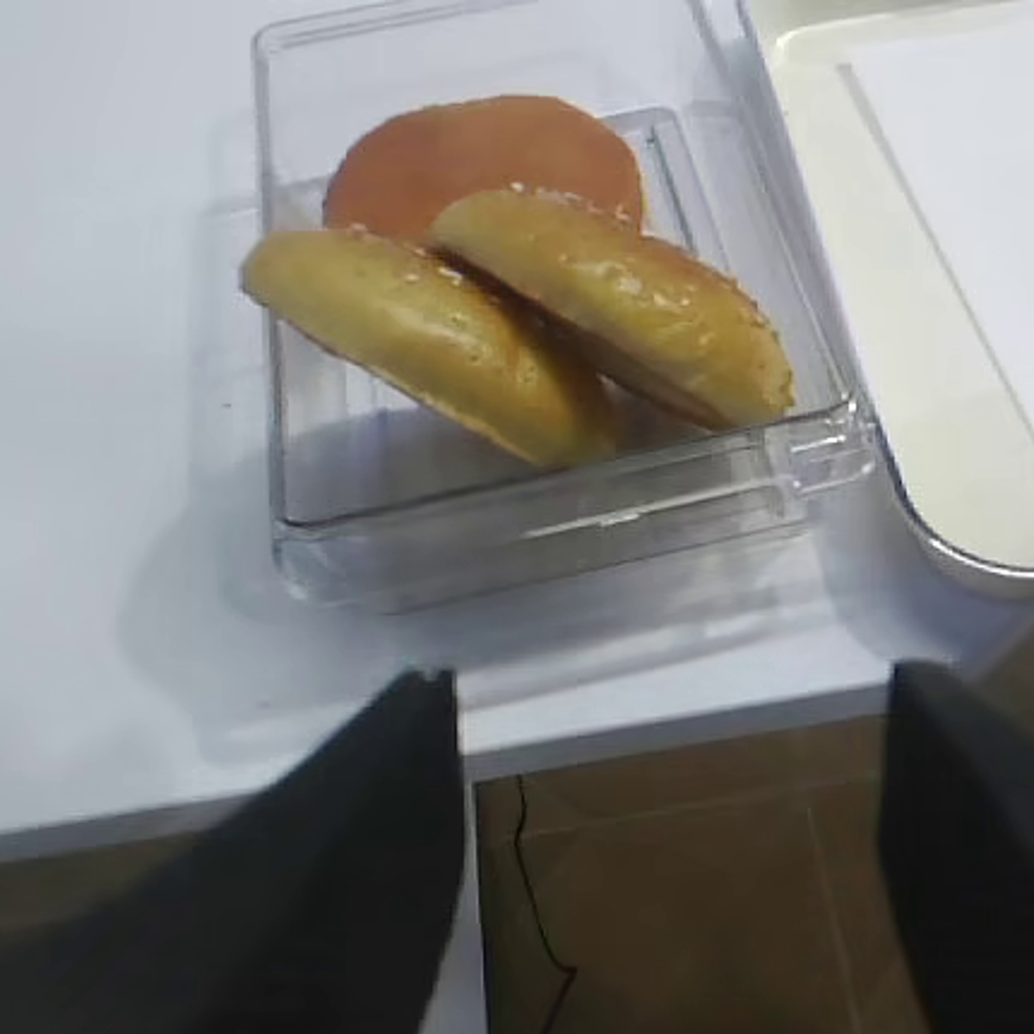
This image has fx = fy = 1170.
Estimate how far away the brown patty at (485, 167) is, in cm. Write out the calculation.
Real span ≈ 8.9 cm
Opposite edges: (332, 179), (631, 156)
Apparent span = sqrt((631 - 332)^2 + (179 - 156)^2) = 300 px
Distance = focal length * real span / apparent span = 1170 * 8.9 / 300 = 34.7 cm
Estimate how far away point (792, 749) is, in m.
1.141
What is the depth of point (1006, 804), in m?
0.088
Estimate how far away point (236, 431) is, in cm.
35.3
